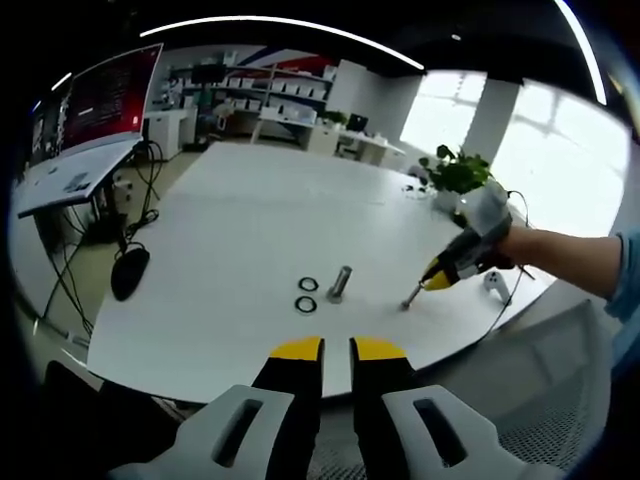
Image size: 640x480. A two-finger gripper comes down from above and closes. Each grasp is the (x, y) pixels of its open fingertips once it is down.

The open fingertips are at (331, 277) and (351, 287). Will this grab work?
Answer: Yes

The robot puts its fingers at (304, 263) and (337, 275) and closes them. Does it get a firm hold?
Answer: No

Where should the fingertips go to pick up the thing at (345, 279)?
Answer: [[324, 275], [357, 289]]

